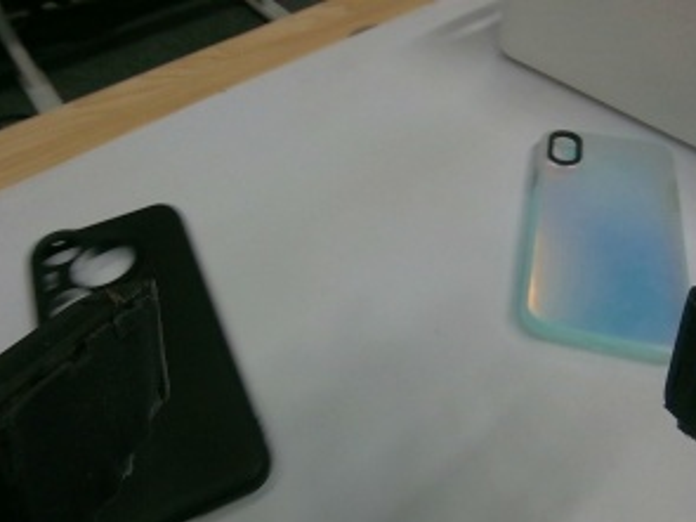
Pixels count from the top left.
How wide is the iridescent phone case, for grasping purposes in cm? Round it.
8 centimetres
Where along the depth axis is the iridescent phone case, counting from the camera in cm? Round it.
24 centimetres
